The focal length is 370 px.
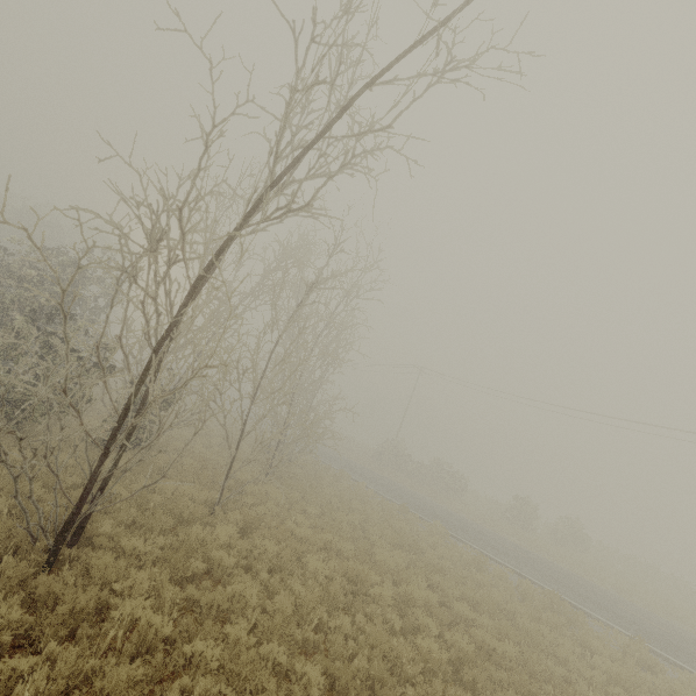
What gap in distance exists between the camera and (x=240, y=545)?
28.6ft

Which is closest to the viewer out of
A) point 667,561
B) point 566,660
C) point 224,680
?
point 224,680

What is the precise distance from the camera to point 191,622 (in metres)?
6.04

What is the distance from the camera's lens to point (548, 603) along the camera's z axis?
13.2m

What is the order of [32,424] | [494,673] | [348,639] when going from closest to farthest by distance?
[348,639]
[494,673]
[32,424]

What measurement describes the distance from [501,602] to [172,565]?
9862mm

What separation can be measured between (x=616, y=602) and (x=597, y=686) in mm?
11248

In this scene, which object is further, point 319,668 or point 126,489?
point 126,489

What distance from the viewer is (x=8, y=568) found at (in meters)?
5.30

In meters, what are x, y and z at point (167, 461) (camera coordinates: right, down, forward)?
(-6.40, 4.05, 13.22)

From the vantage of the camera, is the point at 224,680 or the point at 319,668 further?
the point at 319,668

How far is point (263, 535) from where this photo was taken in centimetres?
1024

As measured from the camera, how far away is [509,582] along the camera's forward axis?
46.9 feet

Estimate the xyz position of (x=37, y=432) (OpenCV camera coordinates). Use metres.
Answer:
(-9.85, 2.71, 11.90)

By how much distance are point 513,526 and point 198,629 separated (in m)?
30.9

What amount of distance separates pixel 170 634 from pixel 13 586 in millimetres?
2225

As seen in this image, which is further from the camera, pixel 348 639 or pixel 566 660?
pixel 566 660

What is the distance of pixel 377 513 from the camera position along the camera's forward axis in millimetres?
16788

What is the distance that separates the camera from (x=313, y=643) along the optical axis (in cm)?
674

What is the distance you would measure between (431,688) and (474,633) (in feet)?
10.7

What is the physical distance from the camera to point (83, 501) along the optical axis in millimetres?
6142
